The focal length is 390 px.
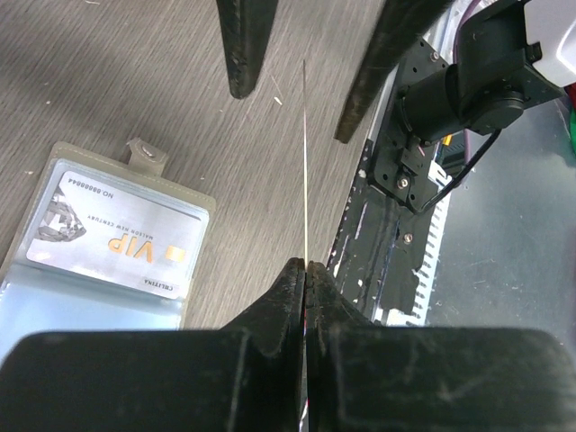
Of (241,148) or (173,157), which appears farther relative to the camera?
(241,148)

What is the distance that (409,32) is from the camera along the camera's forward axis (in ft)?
0.344

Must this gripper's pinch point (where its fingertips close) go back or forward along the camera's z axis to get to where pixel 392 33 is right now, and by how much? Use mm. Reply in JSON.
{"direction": "back", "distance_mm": 43}

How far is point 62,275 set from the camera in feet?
0.725

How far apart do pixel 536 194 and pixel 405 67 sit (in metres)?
0.293

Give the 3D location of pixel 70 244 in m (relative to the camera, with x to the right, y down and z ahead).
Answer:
(-0.123, 0.016, 0.226)

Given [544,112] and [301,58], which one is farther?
[544,112]

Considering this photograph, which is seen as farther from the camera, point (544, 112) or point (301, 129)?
point (544, 112)

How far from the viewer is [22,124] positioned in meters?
0.232

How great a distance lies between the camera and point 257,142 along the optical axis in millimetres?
313

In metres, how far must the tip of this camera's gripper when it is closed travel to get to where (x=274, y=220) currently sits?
0.162

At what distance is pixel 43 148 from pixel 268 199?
0.151 metres

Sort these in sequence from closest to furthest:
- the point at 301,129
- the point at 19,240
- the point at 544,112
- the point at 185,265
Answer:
the point at 19,240 → the point at 185,265 → the point at 301,129 → the point at 544,112

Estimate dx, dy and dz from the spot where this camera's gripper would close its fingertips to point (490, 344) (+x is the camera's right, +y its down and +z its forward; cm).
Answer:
(1.1, -0.8, -11.7)

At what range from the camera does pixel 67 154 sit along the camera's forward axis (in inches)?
9.36

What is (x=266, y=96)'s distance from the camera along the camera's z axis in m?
0.324

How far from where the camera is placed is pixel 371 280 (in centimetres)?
35.0

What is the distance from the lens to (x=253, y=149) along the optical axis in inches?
12.18

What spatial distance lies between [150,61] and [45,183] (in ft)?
0.362

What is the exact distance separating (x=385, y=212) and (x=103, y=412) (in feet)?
1.178

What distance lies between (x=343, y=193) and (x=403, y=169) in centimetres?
7.8

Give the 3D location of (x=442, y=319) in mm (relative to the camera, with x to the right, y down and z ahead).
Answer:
(159, 106, 389)

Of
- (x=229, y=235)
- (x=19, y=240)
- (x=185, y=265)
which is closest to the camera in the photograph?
(x=19, y=240)

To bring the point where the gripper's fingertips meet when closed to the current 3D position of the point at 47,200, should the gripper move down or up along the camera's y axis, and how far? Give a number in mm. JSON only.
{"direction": "up", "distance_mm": 28}

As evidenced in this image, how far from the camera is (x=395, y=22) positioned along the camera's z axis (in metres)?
0.103

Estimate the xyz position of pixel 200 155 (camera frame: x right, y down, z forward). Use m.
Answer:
(-0.063, -0.044, 0.286)

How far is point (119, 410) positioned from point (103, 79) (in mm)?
273
